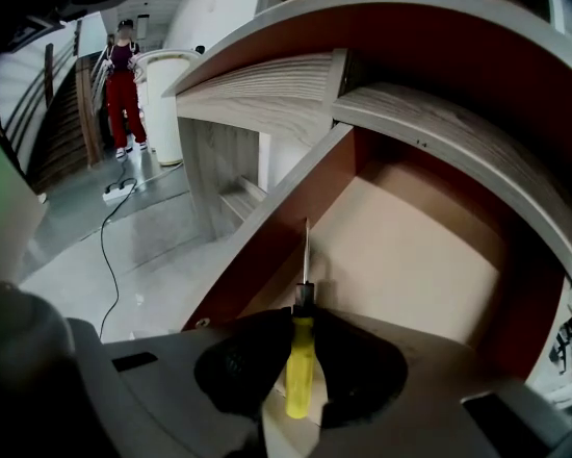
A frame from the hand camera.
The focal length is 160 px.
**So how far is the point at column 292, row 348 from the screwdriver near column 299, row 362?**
0.014 m.

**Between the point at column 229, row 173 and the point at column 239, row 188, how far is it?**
0.088 m.

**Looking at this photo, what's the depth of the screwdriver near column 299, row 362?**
0.094 m.

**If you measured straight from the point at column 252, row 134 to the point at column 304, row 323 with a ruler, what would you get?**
0.731 m.

